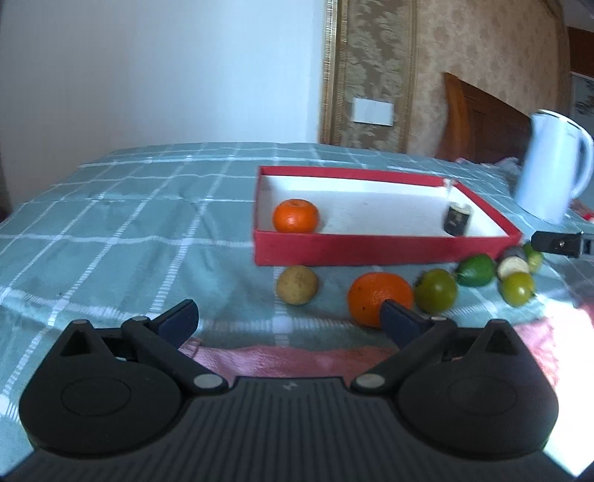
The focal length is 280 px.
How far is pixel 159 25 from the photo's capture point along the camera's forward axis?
0.619m

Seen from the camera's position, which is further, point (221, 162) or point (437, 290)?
point (221, 162)

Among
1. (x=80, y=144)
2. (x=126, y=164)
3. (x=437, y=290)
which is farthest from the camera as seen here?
(x=80, y=144)

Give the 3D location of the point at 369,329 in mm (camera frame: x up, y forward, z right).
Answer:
(-64, 174, 54)

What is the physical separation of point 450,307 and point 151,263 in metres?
0.257

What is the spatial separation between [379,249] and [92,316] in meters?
0.238

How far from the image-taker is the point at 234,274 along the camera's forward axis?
22.0 cm

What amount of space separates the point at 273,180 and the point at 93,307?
281mm

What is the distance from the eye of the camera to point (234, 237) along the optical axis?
0.272m

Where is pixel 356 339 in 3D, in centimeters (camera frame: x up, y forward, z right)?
(-6.8, 16.5, 4.3)

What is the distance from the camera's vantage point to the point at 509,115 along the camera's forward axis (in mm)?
1155

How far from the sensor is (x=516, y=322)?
0.172m

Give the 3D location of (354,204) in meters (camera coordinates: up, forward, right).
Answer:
(0.040, 0.354, 0.086)

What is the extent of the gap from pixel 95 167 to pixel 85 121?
1.305ft

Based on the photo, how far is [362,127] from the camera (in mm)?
921

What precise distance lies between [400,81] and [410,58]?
0.120 meters

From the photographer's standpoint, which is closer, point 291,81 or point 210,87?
point 210,87

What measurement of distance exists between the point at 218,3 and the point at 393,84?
69.2cm

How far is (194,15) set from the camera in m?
0.639

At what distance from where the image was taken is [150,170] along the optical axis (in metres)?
0.458

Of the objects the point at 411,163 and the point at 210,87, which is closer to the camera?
the point at 411,163

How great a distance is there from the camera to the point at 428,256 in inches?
9.42

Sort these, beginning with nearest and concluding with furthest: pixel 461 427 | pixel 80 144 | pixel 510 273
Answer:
pixel 461 427 → pixel 510 273 → pixel 80 144
